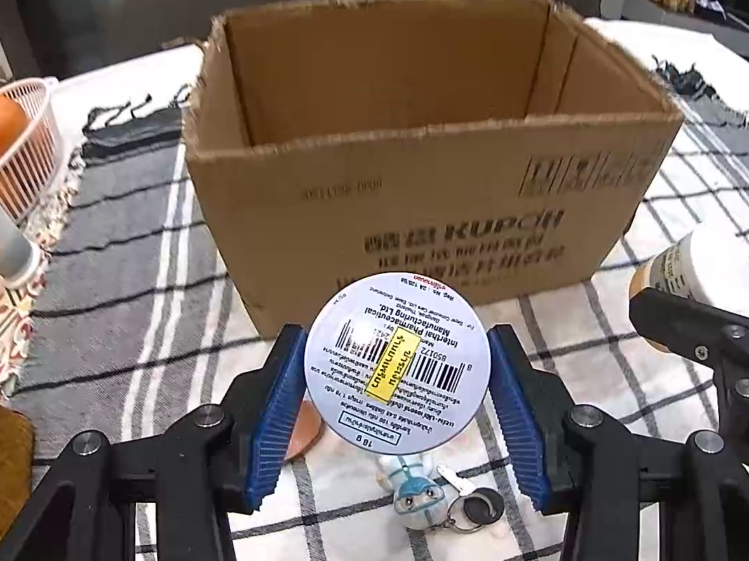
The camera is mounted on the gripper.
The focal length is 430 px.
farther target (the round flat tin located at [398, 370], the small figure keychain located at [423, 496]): small figure keychain
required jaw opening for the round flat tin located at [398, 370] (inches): 2
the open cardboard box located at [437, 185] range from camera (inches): 7
